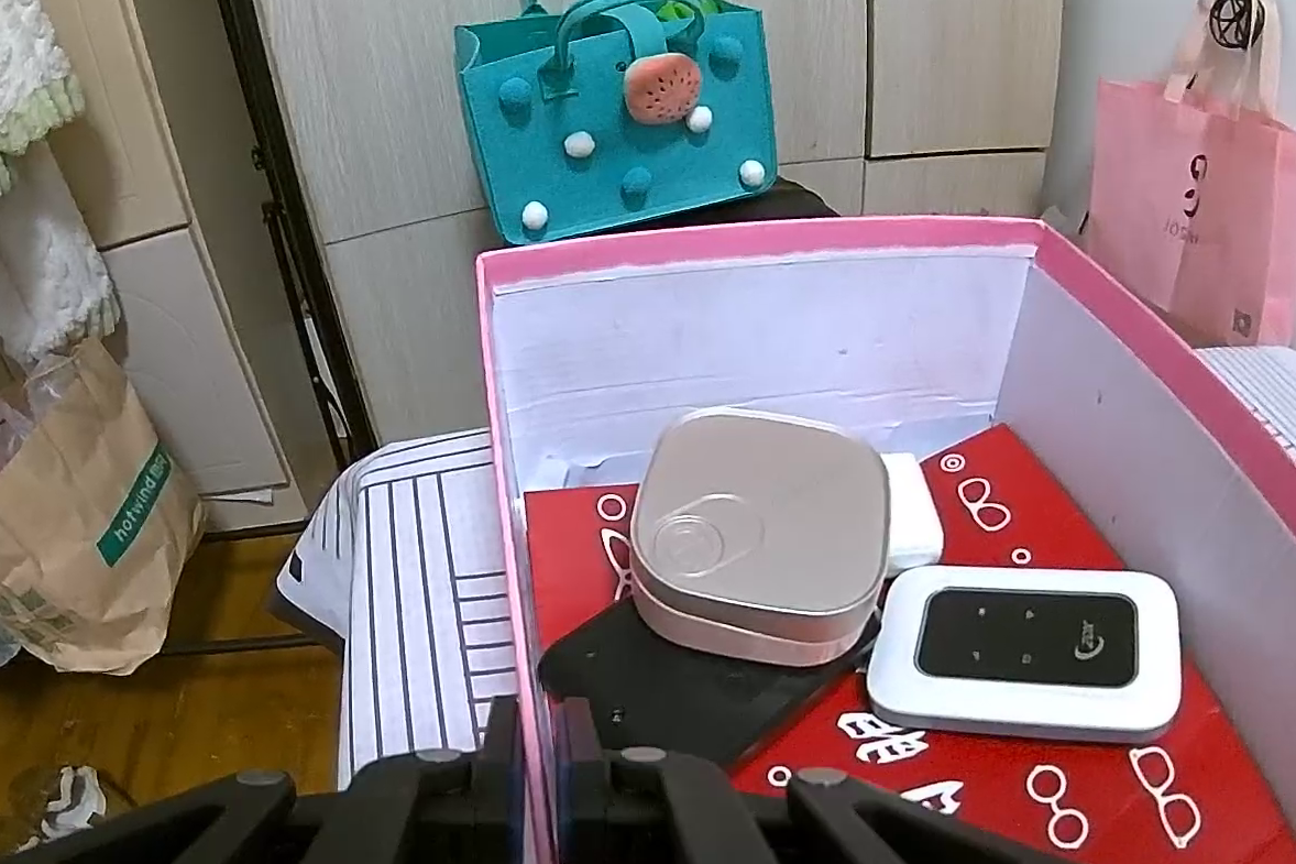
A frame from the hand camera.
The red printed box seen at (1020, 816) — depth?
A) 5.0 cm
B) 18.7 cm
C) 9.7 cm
B) 18.7 cm
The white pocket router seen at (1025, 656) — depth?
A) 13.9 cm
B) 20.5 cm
B) 20.5 cm
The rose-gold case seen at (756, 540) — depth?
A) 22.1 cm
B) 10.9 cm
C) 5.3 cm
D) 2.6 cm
A) 22.1 cm
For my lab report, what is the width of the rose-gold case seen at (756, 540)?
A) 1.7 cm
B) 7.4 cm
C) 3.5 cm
B) 7.4 cm
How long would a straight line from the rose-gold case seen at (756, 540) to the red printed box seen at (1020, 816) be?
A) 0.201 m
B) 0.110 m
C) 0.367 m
B) 0.110 m
